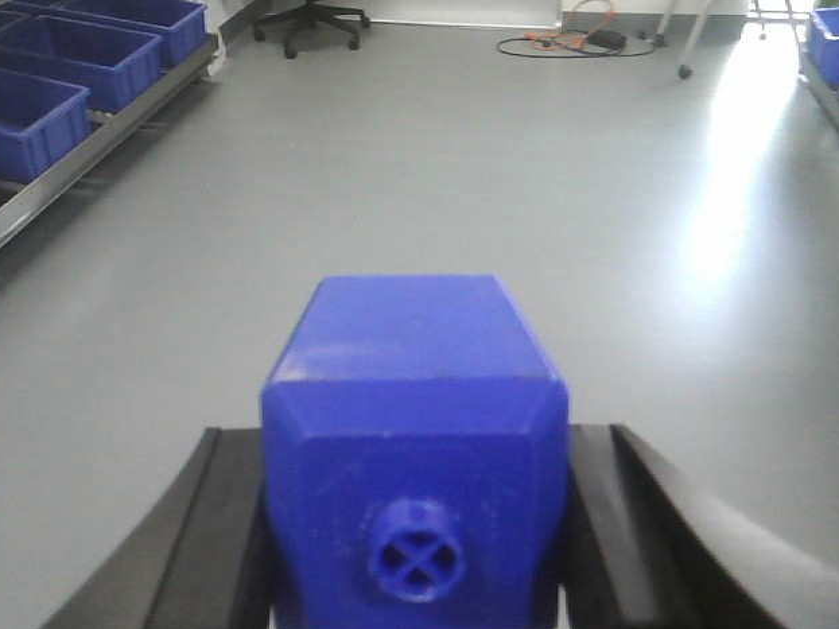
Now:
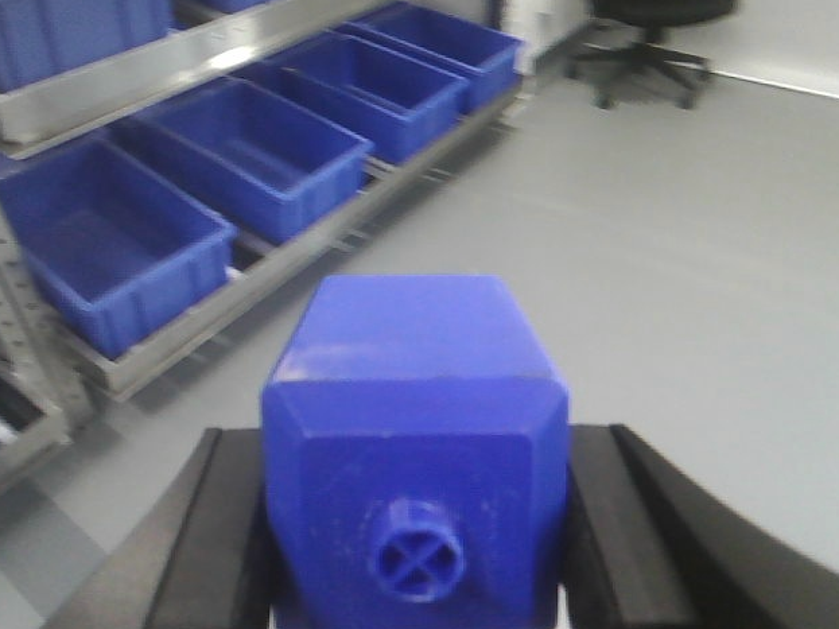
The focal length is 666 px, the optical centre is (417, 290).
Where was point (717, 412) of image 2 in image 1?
[719, 419]
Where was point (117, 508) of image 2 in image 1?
[109, 518]
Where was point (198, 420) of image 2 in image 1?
[192, 428]
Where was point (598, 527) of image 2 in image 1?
on the gripper
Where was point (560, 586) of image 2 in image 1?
on the gripper
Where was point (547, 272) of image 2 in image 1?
[546, 276]
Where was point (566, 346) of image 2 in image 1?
[565, 352]
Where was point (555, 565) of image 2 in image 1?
on the gripper
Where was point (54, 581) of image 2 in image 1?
[44, 593]
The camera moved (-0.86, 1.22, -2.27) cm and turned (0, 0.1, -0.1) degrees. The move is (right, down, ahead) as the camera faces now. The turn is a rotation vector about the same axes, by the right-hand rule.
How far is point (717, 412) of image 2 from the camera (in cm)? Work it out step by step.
Same point in image 1: (719, 419)
Lens distortion: small
With the camera's turn undone = (719, 419) rotated by (0, -0.1, 0.1) degrees = (717, 419)
Shift in y = 419 − 412 = 7 px, too small to triangulate
Depth ≈ 139.2 cm
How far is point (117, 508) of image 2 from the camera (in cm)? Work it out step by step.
Same point in image 1: (109, 518)
Lens distortion: small
With the camera's turn undone = (109, 518) rotated by (0, -0.1, 0.1) degrees = (107, 518)
Shift in x = 107 − 117 = -10 px
Pixels from centre = 107 − 417 = -310 px
Depth = (focal length × move right − pixels from centre × move ahead) / shift = (666 × (-0.86) − (-310) × (-2.27)) / (-10) = (-572.76 − 703.7) / (-10) = -1276.46 / (-10) = 127.6 cm
